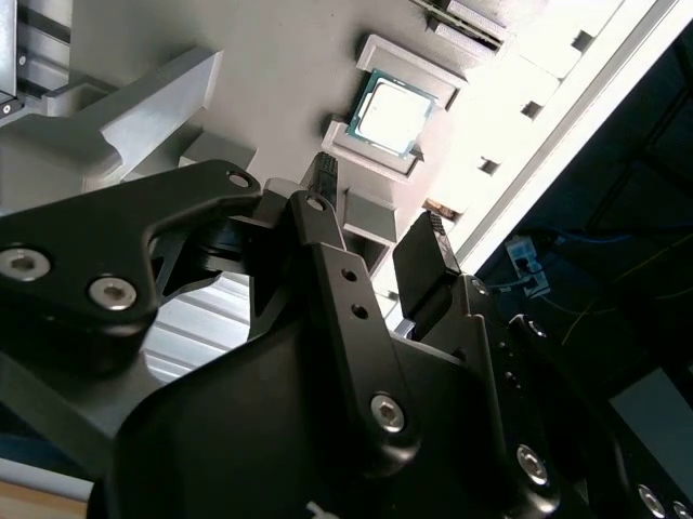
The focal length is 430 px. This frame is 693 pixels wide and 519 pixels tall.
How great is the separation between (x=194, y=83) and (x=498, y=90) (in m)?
0.16

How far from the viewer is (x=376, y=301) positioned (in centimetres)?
9.2

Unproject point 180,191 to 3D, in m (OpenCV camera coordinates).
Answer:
(-0.038, -0.015, 0.098)

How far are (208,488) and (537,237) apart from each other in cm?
130.8

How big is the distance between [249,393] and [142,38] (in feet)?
0.75

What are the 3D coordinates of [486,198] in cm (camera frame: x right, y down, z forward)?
(9.2, -3.9, 27.9)

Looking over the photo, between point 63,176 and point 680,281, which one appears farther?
point 680,281

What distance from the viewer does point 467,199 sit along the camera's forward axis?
0.918 ft

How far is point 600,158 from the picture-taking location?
3.543ft

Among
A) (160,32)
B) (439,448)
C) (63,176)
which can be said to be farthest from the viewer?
(160,32)

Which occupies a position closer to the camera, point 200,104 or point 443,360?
point 443,360

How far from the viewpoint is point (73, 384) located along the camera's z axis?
0.206 feet

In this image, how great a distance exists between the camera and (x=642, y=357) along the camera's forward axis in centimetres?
150.2

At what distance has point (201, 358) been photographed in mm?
381

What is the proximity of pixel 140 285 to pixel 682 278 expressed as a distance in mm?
1619

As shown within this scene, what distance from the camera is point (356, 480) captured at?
63 mm

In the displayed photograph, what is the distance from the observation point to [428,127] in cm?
24.4

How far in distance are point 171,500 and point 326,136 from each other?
0.697ft

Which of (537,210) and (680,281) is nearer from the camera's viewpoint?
(537,210)

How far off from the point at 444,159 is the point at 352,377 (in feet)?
0.70

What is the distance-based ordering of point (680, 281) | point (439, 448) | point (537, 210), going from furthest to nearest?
1. point (680, 281)
2. point (537, 210)
3. point (439, 448)

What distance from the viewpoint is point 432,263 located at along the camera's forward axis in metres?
0.14

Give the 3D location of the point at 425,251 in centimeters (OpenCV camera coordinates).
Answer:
(2.8, -0.2, 15.1)
